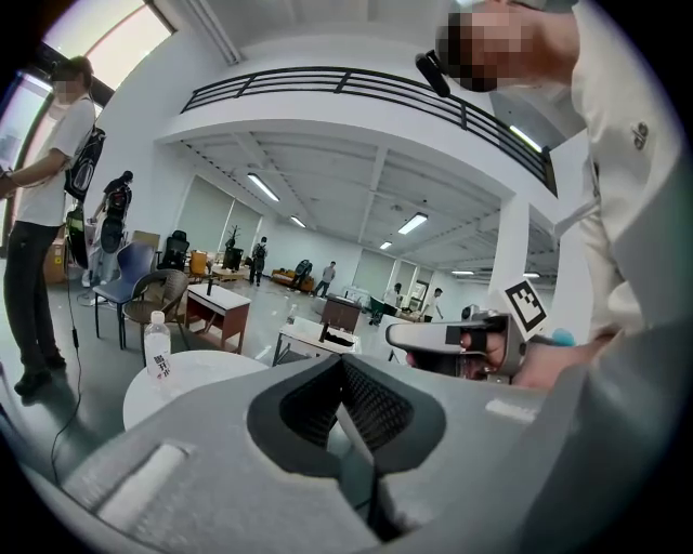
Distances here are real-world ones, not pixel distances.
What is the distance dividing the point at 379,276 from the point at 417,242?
4.915 ft

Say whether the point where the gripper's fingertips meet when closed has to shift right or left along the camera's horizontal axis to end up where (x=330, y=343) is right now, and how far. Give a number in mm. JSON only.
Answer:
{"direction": "left", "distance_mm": 122}

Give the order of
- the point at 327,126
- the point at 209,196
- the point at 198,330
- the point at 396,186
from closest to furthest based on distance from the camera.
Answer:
the point at 327,126, the point at 198,330, the point at 396,186, the point at 209,196

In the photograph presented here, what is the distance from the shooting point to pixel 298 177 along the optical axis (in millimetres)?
3003

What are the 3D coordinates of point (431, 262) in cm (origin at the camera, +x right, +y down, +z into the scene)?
(255.6, -34.6, 443.5)

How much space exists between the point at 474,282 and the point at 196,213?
26.253 ft

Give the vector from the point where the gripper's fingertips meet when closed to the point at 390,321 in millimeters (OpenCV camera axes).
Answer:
(1178, 1166, 3888)

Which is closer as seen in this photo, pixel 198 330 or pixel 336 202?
pixel 198 330

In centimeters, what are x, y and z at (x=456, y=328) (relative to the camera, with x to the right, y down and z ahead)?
(11.5, 5.5, 14.3)

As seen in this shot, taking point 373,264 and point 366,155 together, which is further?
point 373,264

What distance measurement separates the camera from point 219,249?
4395 mm

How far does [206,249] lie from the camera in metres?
3.867

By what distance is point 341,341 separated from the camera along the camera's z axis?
1.486 m

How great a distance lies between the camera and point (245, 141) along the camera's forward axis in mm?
1796

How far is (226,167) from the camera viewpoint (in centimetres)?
299.4

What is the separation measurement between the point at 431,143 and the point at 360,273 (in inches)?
155.09

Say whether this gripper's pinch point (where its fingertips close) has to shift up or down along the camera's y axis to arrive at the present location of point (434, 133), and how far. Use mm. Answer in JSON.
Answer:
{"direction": "up", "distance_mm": 1418}

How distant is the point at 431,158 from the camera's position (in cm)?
131.0

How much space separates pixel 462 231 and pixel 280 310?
4393 mm

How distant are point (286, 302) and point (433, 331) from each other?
4.720 metres

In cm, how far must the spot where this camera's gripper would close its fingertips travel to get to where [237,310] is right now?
181.5

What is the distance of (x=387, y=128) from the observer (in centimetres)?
119.9

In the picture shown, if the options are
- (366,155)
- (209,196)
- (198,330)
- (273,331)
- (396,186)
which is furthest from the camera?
(209,196)

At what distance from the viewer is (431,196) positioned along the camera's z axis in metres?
2.330

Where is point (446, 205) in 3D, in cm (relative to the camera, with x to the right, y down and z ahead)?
(173.2, -116.9, 237.7)

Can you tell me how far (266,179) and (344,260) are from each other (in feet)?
10.004

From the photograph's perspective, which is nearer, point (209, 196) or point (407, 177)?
point (407, 177)
